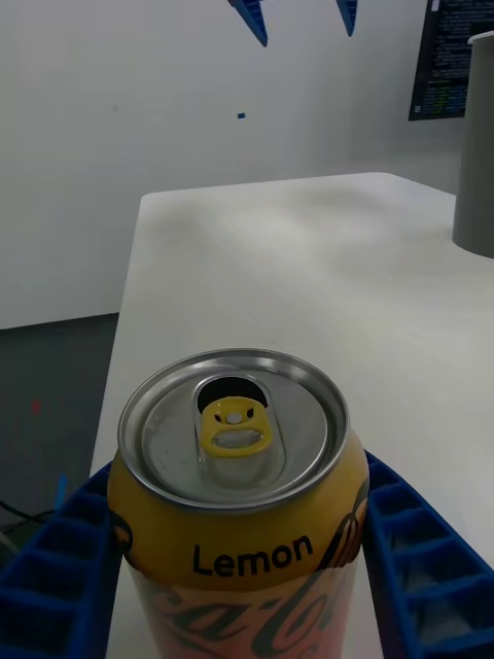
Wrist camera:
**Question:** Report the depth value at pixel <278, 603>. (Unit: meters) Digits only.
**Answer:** 0.084

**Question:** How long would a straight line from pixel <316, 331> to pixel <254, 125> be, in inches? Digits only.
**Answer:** 69.4

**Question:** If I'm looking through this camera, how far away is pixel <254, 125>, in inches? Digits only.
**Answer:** 72.7

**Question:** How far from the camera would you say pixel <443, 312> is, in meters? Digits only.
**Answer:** 0.388

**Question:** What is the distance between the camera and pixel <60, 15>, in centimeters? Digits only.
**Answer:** 150.9

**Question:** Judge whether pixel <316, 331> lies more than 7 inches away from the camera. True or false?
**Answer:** True.

